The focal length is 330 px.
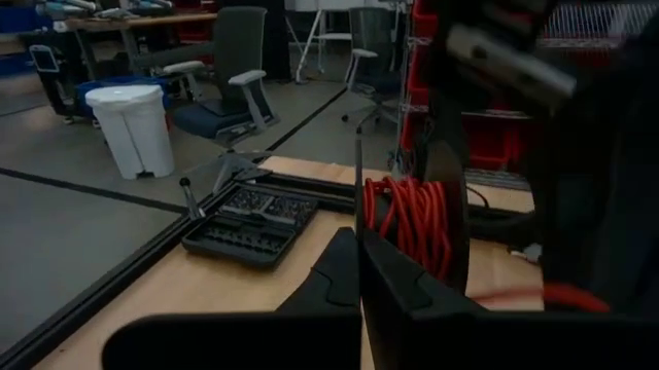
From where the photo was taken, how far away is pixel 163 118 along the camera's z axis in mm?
2279

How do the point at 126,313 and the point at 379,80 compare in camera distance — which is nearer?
the point at 126,313

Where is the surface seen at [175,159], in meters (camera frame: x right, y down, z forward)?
(-1.240, -0.223, 2.638)

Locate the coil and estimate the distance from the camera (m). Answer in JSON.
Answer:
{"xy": [413, 222], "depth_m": 0.128}

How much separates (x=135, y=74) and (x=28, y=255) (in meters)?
1.872

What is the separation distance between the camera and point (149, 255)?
490 millimetres

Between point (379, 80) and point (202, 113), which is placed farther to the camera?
point (379, 80)

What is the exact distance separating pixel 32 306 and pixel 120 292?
141.7cm

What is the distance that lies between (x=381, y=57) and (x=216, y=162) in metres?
1.685

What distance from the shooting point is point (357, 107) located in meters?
3.766

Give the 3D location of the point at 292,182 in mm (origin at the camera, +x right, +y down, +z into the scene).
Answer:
(-78, -11, 676)

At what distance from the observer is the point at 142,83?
2.511 metres

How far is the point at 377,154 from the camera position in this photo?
2.648 meters

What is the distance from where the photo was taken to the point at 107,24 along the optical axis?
280.4 centimetres

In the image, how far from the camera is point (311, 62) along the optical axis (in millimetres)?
4846

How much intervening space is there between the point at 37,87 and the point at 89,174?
279.1cm

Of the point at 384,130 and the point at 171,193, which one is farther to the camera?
the point at 384,130

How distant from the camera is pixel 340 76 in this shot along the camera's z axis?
4.752 metres
